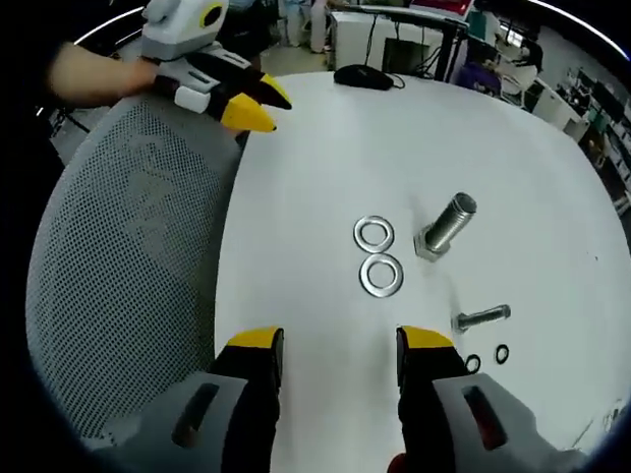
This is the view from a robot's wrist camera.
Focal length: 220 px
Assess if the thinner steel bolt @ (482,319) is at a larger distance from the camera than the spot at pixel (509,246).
No.

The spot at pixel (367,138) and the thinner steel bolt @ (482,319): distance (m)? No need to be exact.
0.23 meters.

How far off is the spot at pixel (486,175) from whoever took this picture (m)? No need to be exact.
0.21 meters.

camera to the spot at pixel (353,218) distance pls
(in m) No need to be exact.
0.19 meters.

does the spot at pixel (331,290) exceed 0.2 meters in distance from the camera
No.

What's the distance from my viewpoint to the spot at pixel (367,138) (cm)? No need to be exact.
24 centimeters.

